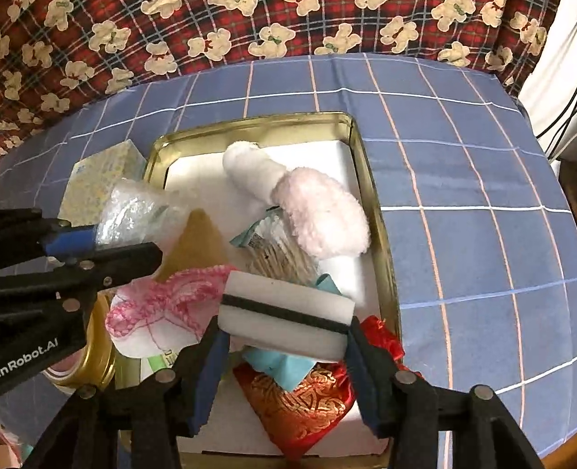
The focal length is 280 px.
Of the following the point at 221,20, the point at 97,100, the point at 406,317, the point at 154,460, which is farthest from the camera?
the point at 97,100

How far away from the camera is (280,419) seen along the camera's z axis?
0.154m

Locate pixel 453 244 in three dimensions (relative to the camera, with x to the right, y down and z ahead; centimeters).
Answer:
(15.7, 0.8, 23.0)

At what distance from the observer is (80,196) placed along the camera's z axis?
0.227 metres

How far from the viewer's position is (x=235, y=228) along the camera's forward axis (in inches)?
9.56

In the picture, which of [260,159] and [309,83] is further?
[309,83]

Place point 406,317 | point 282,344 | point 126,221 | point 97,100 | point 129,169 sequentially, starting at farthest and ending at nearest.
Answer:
1. point 97,100
2. point 129,169
3. point 406,317
4. point 126,221
5. point 282,344

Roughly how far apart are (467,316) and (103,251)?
26.9cm

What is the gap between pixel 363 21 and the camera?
324mm

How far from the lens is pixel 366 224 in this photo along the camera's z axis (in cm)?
20.1

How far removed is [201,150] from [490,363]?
0.354 metres

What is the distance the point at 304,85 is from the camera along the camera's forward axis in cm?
34.6

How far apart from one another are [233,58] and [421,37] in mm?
317

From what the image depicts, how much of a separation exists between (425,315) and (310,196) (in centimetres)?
13.9

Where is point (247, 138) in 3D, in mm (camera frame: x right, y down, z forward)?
(-41, -98, 268)

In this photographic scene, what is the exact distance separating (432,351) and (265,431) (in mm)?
149

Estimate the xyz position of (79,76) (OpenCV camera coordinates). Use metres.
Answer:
(-0.370, -0.291, 0.327)

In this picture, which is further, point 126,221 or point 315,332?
point 126,221

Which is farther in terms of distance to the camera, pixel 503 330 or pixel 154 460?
pixel 503 330

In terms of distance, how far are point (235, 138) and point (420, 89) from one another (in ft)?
0.916

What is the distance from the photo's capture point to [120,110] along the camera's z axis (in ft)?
1.228

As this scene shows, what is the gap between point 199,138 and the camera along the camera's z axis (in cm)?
26.1

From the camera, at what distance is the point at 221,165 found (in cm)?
27.5
